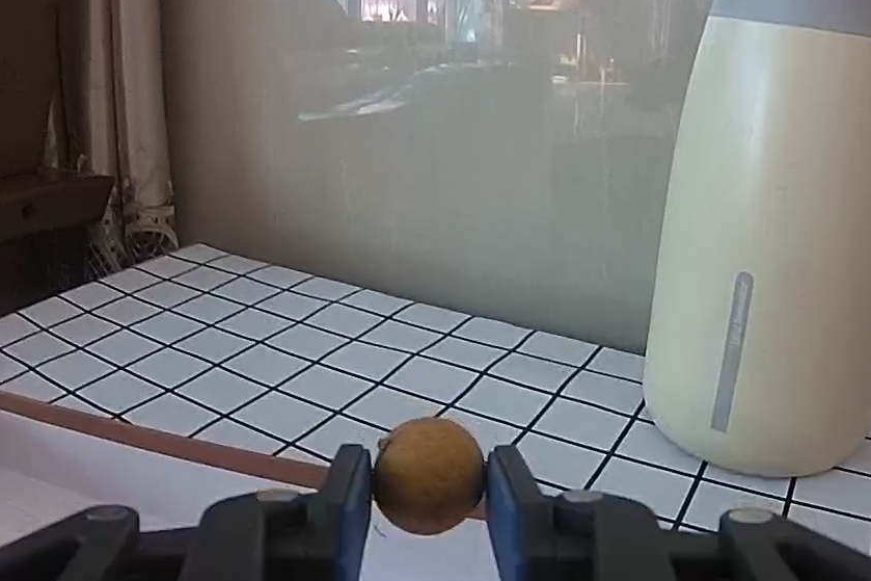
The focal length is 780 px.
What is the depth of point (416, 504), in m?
0.13
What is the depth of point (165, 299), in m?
0.57
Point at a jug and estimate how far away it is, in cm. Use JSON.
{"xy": [796, 162], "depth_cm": 31.2}
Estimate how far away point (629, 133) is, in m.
0.49
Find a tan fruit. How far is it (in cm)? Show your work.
Location: (427, 476)
Opposite edges: (428, 418), (428, 534)
Span in pixels = 534 - 418 = 116 px
Physical span ≈ 2.1 cm
Depth = focal length · physical span / span in pixels = 780 · 2.1 / 116 = 14.1 cm
